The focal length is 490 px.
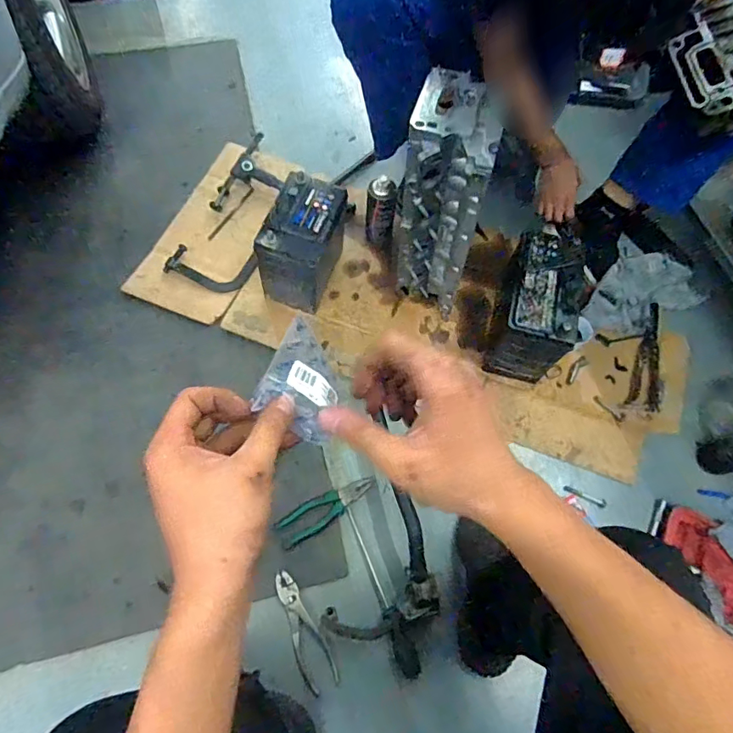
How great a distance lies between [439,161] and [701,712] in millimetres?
707

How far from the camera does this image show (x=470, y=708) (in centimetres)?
79.4

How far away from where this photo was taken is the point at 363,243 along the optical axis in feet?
3.785

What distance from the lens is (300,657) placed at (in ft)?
2.683

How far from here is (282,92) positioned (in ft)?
4.496

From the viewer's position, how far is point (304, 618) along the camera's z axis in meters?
0.841

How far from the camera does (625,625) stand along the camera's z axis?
31.3cm

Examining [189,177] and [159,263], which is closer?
[159,263]

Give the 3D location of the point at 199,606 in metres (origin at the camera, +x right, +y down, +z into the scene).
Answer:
(-0.097, 0.139, 0.281)

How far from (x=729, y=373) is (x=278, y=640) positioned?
1.033 m

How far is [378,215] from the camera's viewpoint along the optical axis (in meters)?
1.048

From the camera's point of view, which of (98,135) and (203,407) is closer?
(203,407)

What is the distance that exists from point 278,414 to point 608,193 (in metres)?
1.008

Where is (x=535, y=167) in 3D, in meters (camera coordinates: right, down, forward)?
(0.367, -0.432, 1.058)

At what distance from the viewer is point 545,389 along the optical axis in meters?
1.036

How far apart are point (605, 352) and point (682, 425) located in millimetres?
215

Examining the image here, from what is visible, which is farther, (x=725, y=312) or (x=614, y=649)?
(x=725, y=312)

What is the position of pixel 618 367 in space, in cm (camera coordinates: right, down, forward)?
(54.9, 0.2, 106.5)

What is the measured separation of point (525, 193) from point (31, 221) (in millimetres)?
1085

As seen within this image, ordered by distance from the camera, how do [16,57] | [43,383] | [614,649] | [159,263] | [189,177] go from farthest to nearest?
[189,177], [159,263], [43,383], [16,57], [614,649]

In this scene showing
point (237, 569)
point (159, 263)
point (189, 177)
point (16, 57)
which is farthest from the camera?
point (189, 177)

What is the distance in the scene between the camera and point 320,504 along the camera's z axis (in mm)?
894

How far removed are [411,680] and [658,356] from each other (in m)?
0.832
